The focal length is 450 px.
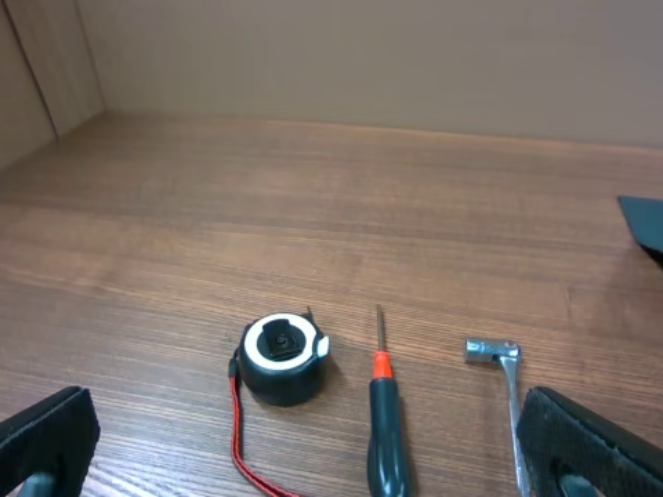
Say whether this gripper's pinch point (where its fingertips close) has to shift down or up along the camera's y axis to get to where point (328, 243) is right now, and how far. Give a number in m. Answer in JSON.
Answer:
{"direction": "up", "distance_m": 0.038}

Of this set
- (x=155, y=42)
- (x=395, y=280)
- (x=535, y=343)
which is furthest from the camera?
(x=155, y=42)

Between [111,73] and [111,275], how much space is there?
1.432ft

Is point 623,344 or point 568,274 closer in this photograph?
point 623,344

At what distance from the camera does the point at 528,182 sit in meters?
0.484

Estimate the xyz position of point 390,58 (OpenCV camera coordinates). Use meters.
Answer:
(0.072, -0.235, 0.558)

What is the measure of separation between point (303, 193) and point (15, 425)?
1.364 ft

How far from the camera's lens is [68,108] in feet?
2.095

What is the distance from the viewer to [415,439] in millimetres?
256

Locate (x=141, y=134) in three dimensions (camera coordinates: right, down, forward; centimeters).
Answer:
(-26.7, -16.0, 61.8)

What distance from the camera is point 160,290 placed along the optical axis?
360mm

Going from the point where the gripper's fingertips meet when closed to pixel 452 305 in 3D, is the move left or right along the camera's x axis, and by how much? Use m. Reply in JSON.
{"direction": "right", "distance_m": 0.096}

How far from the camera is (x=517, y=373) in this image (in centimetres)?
28.7

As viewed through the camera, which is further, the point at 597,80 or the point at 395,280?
the point at 597,80

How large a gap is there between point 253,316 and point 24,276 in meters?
0.214

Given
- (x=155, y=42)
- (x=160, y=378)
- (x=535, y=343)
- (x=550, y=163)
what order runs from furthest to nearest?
(x=155, y=42) > (x=550, y=163) > (x=535, y=343) > (x=160, y=378)

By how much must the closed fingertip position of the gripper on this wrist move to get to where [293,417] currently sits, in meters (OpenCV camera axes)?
(-0.018, 0.068, 0.173)

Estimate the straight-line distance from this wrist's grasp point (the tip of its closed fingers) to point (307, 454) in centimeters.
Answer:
17.5

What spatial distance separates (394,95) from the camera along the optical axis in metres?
0.585

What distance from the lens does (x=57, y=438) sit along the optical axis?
3.10 inches

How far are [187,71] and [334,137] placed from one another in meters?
0.242

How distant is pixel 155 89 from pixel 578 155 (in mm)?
584

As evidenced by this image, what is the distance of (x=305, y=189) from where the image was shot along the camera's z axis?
1.588 ft

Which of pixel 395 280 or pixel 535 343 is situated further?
pixel 395 280

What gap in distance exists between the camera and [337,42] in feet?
1.838

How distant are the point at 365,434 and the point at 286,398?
0.050 meters

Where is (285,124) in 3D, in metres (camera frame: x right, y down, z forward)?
(-0.065, -0.172, 0.624)
